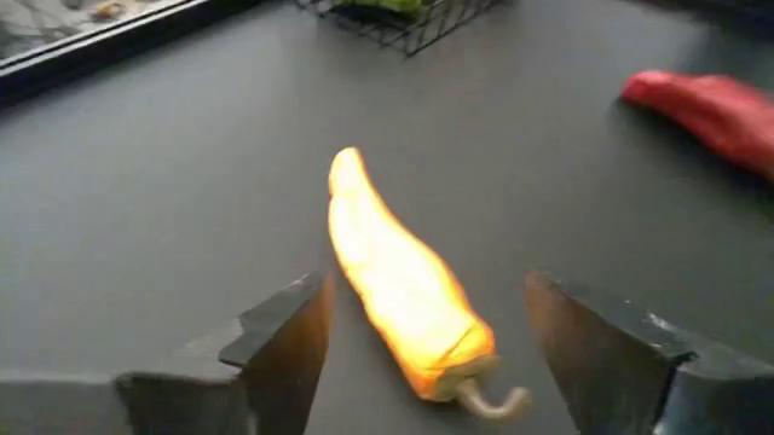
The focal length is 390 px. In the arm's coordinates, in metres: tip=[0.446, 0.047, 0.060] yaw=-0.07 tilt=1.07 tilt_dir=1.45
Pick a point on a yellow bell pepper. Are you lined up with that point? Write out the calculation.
Yellow bell pepper: pixel (439, 338)
Spot straight below the gripper: (412, 338)
Offset right in the image ≈ 0.009 m
Offset up in the image ≈ -0.001 m
Image right, in the arm's axes = (cos(yaw), sin(yaw)) = (cos(-0.07), sin(-0.07)) = (0.998, -0.070)
Image up, in the arm's axes = (-sin(yaw), cos(yaw)) = (0.070, 0.998)
Move = offset right × image right + offset up × image up = 0.009 × (0.998, -0.070) + (-0.001) × (0.070, 0.998) = (0.009, -0.002) m
Goal = tip + move = (0.446, 0.047) + (0.009, -0.002) = (0.455, 0.045) m
Length of the move = √(0.009² + (-0.002)²) = 0.009 m
Lined up (within 0.02 m)? 0.009 < 0.02, so yes
